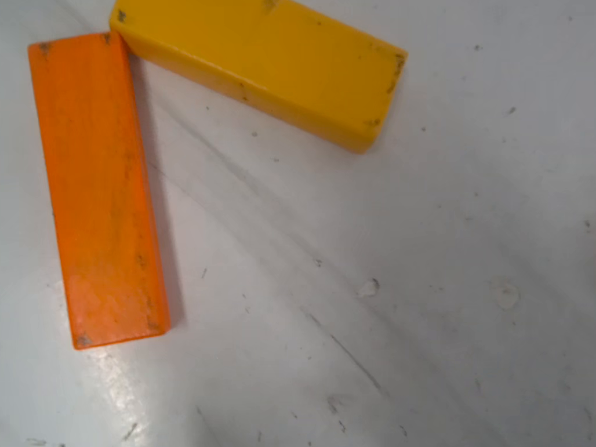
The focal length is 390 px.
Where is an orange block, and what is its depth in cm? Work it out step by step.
Pixel: (80, 68)
Opposite edges: (75, 37), (123, 340)
Apparent size = √((123 - 75)² + (340 - 37)²) = 307 px
True size ≈ 8.6 cm
Depth = focal length · true size / apparent size = 390 · 8.6 / 307 = 10.9 cm
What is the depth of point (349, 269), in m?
0.130
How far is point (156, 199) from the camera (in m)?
0.128
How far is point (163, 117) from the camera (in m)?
0.129
